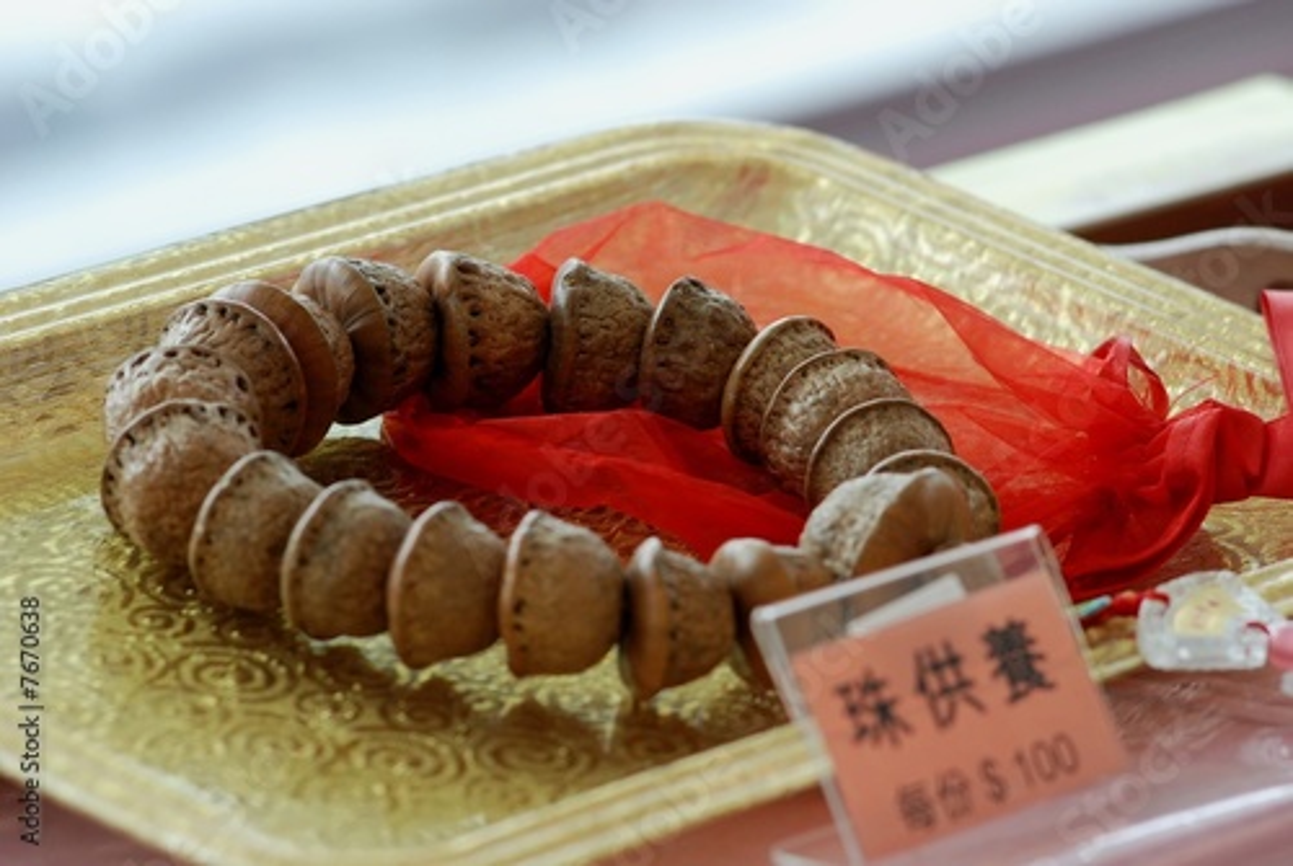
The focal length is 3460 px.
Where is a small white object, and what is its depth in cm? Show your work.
Location: (1206, 624)
Opposite edges: (1136, 629), (1283, 619)
Size in pixels = √((1283 - 1136)² + (629 - 619)²) = 147 px
Real size ≈ 1.5 cm
Depth = focal length · real size / size in pixels = 3460 · 1.5 / 147 = 35.3 cm
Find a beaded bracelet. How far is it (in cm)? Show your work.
Location: (482, 360)
Opposite edges: (109, 438), (994, 500)
Size in pixels = √((994 - 109)² + (500 - 438)²) = 887 px
Real size ≈ 9.4 cm
Depth = focal length · real size / size in pixels = 3460 · 9.4 / 887 = 36.7 cm
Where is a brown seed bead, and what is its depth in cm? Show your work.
Location: (885, 520)
Opposite edges: (800, 544), (965, 502)
Size in pixels = √((965 - 800)² + (544 - 502)²) = 170 px
Real size ≈ 1.7 cm
Depth = focal length · real size / size in pixels = 3460 · 1.7 / 170 = 34.6 cm
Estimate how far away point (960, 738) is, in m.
0.326
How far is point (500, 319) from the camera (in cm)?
39.6
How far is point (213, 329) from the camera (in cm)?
38.5
